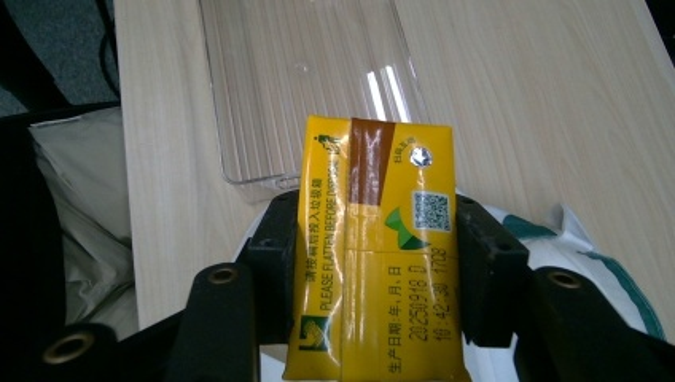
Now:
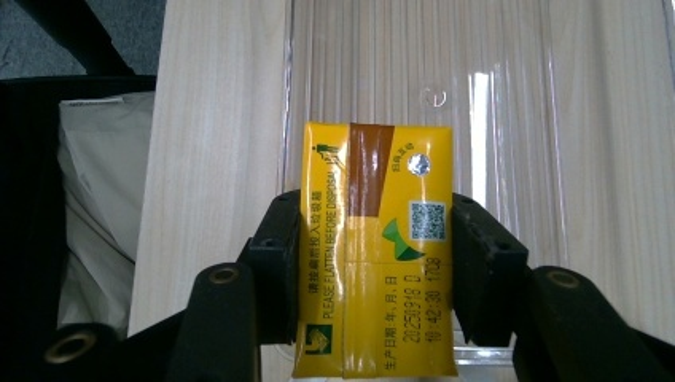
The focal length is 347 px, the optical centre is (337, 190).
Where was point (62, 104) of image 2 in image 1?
[32, 127]
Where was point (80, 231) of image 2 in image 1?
[69, 215]
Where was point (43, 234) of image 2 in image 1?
[41, 218]
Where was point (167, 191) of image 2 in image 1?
[142, 151]
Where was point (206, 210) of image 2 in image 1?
[171, 158]
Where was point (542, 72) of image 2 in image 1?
[366, 44]
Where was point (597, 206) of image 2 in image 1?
[411, 114]
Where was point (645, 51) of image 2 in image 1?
[422, 25]
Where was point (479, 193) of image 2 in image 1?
hidden
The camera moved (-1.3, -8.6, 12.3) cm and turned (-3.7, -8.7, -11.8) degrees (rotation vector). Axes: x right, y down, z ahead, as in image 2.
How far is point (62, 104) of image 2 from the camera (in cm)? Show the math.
Same point in image 1: (32, 127)
Lens distortion: small
Without the rotation = (32, 127) rotated by (3.7, 8.7, 11.8) degrees = (129, 61)
Disparity in x = 129 − 62 = 67 px
Pixels from centre = 129 − 337 = -208 px
Depth = (focal length × move right − pixels from centre × move ahead) ÷ disparity = (347 × (-1.3) − (-208) × 12.3) ÷ 67 = (-451.1 − (-2558.4)) ÷ 67 = 2107.3 ÷ 67 = 31.5 cm
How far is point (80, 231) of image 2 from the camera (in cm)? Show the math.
Same point in image 1: (69, 215)
Lens distortion: small
Without the rotation = (69, 215) rotated by (3.7, 8.7, 11.8) degrees = (147, 146)
Disparity in y = 146 − 231 = -85 px
Pixels from centre = 146 − 190 = -44 px
Depth = (focal length × move down − pixels from centre × move ahead) ÷ disparity = (347 × (-8.6) − (-44) × 12.3) ÷ (-85) = (-2984.2 − (-541.2)) ÷ (-85) = -2443 ÷ (-85) = 28.7 cm
